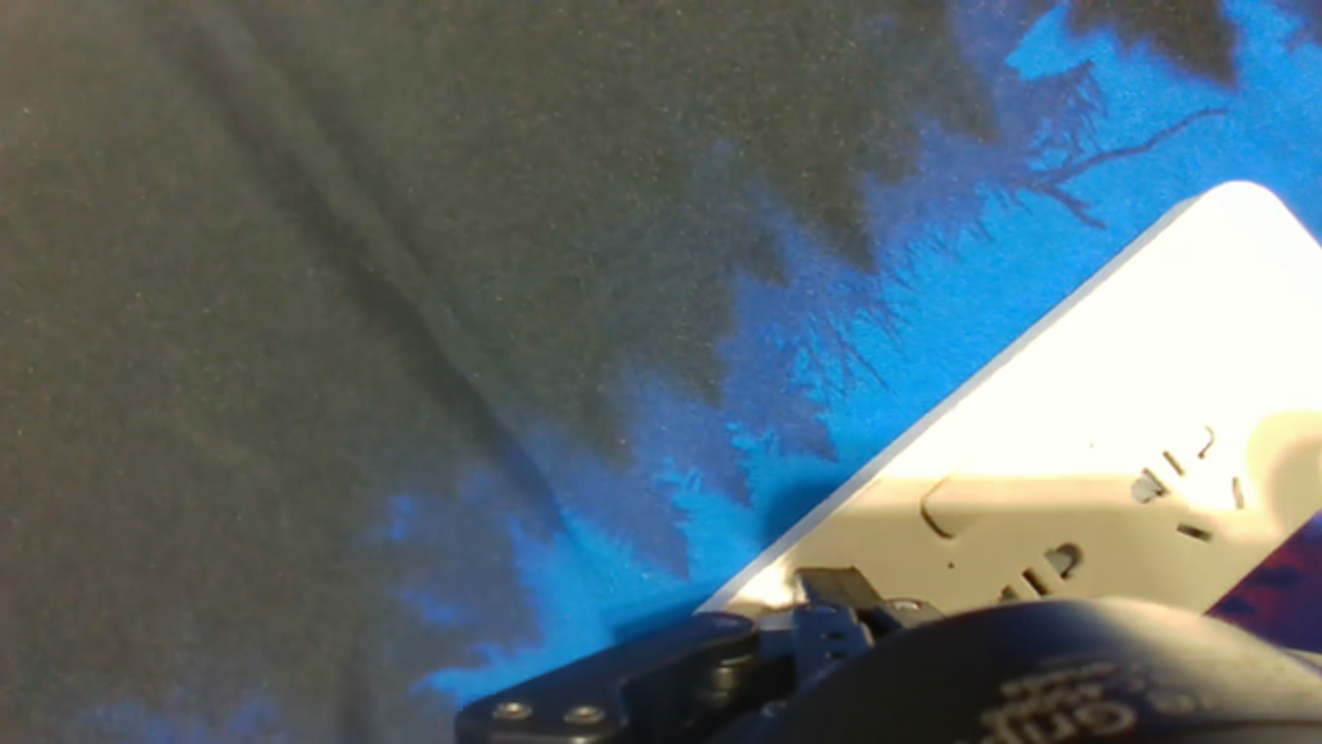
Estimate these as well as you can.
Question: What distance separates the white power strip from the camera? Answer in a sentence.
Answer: The white power strip appears at a camera distance of 21.5 cm.

